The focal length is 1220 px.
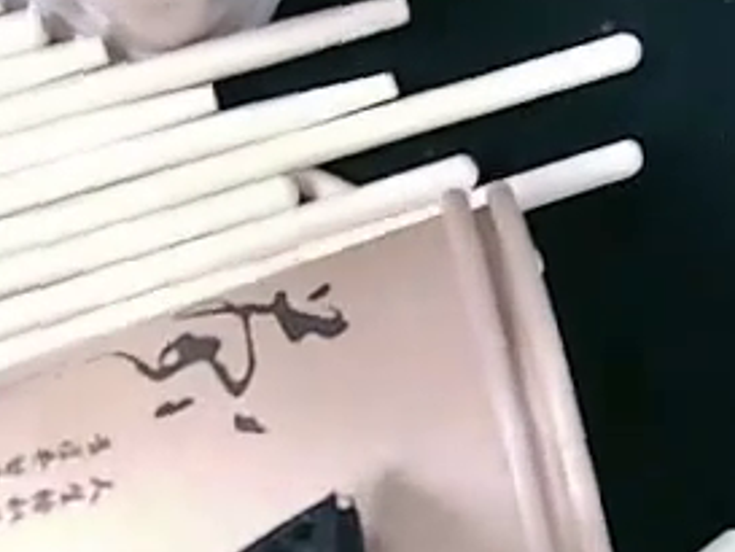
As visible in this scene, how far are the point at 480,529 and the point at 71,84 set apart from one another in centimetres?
9.9

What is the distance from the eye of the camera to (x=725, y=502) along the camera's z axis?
197mm

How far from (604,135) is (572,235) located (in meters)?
0.02

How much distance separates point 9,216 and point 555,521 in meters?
0.10

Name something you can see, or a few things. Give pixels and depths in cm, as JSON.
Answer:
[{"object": "printed cup", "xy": [203, 526], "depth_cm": 15.1}]

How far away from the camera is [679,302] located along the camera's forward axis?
7.78 inches

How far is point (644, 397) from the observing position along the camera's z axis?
197 millimetres

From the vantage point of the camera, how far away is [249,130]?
19.3 centimetres

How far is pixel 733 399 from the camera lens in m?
0.20

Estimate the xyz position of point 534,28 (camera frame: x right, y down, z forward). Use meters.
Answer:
(0.027, -0.039, 0.198)

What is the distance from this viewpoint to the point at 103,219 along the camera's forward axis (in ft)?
0.63

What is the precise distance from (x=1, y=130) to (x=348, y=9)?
56 mm

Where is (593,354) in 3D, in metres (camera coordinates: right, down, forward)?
(0.037, 0.013, 0.197)

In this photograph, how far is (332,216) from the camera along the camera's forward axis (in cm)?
19.1

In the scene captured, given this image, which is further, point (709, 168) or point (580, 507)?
point (709, 168)

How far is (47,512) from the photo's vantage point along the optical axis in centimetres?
15.8

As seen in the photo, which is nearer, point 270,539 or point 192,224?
point 270,539
